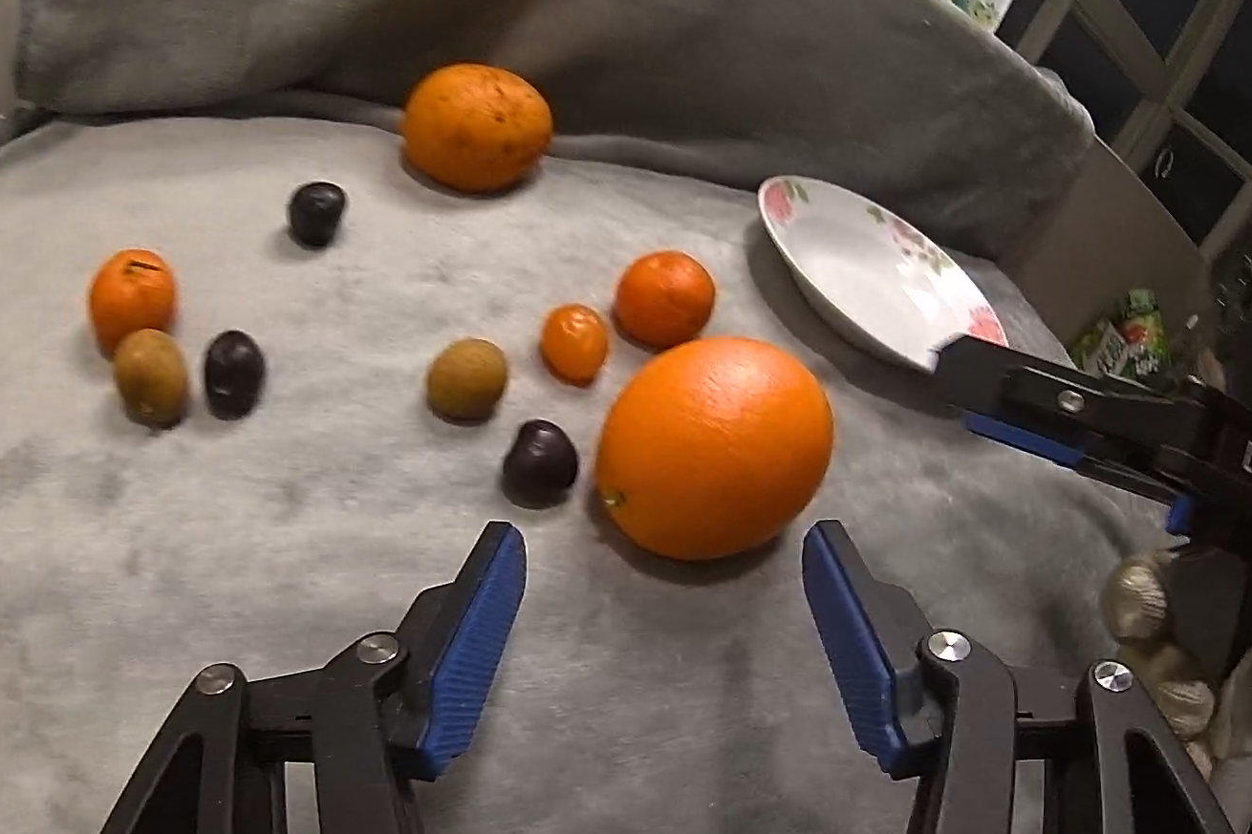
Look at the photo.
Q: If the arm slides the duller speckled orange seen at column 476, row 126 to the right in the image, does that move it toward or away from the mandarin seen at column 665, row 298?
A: toward
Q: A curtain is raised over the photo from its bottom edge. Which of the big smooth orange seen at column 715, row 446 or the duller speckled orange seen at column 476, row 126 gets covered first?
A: the big smooth orange
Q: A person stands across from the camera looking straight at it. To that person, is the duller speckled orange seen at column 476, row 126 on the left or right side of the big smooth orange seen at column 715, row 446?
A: right
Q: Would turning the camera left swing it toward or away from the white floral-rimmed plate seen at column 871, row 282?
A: away from
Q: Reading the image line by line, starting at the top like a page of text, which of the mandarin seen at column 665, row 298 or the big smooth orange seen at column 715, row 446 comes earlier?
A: the mandarin
